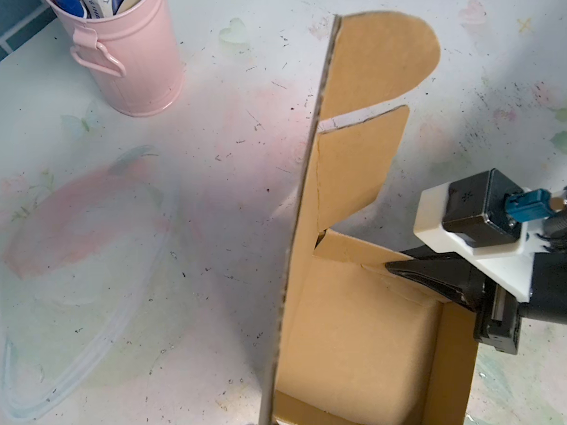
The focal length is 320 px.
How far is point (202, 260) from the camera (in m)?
0.331
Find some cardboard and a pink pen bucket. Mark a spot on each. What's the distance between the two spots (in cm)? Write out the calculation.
Cardboard: at (371, 373), depth: about 31.6 cm
Pink pen bucket: at (125, 47), depth: about 26.5 cm
Difference in the image plane: about 35.1 cm
Depth difference = 31.6 - 26.5 = 5.1 cm
Straight-line distance = sqrt(difference in the image plane^2 + depth difference^2) = sqrt(35.1^2 + 5.1^2) = 35.5 cm
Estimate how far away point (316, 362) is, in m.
0.314
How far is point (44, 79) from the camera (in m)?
0.357
